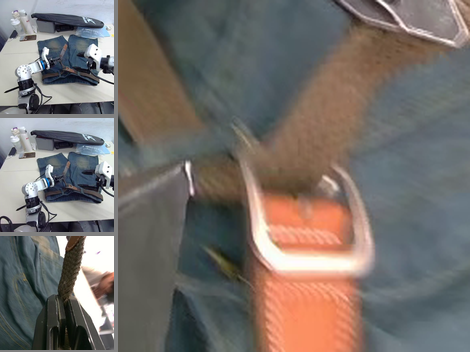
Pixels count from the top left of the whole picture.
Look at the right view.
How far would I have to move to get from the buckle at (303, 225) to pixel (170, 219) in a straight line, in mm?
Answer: About 104 mm.
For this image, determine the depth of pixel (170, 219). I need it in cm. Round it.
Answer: About 10 cm.
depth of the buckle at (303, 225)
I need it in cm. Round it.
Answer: About 20 cm.
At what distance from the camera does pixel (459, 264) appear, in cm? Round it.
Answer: About 24 cm.
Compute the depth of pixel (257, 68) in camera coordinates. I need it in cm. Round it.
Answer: About 27 cm.
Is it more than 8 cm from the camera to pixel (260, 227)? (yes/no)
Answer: Yes.
